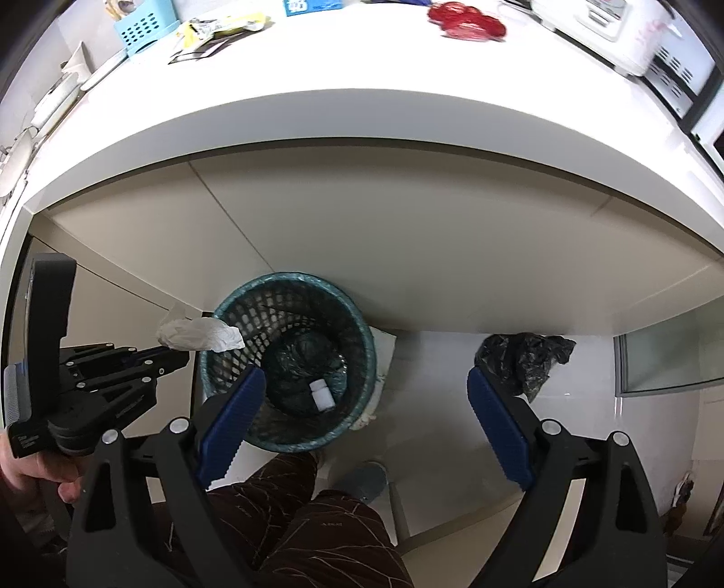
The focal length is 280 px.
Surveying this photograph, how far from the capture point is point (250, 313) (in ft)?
1.53

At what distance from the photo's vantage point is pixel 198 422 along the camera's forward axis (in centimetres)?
6.7

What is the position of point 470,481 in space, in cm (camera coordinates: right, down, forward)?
(34.8, 64.5, 75.3)

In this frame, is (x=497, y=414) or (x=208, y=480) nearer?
(x=208, y=480)

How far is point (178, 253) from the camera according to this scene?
0.38 meters

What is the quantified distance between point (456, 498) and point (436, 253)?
34.75 inches

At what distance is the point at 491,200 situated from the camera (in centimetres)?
22.1

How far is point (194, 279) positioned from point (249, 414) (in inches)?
21.28

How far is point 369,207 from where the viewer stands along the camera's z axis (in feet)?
0.84

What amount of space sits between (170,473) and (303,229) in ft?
0.94

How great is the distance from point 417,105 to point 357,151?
0.231 ft

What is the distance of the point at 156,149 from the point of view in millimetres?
144

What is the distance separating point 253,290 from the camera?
43.1 centimetres

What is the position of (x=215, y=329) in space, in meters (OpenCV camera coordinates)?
(-0.133, 0.030, 0.213)

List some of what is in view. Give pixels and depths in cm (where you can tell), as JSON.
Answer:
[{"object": "white rice cooker", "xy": [606, 27]}, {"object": "lined mesh waste bin", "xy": [289, 362]}, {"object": "pale blue perforated basket", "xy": [145, 27]}, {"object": "crumpled black bag", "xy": [521, 357], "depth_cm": 72.3}, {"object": "long white countertop", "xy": [362, 113], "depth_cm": 13.3}]

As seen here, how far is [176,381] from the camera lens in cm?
69.5

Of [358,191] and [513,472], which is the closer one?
[513,472]

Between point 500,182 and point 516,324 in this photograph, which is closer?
point 500,182
